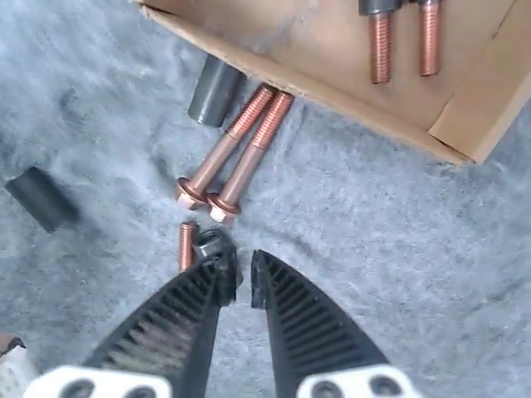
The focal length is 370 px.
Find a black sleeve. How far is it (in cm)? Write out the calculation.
Location: (216, 91)
Edge pixels: (197, 84), (232, 102)
Span in pixels = √((232 − 197)² + (102 − 84)²) = 39 px
Real span ≈ 1.9 cm
Depth = focal length × real span / span in pixels = 370 × 1.9 / 39 = 18.0 cm
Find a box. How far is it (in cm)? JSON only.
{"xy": [465, 125], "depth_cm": 17.1}
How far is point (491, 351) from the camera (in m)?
0.24
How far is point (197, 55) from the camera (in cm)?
18.2
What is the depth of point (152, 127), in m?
0.20
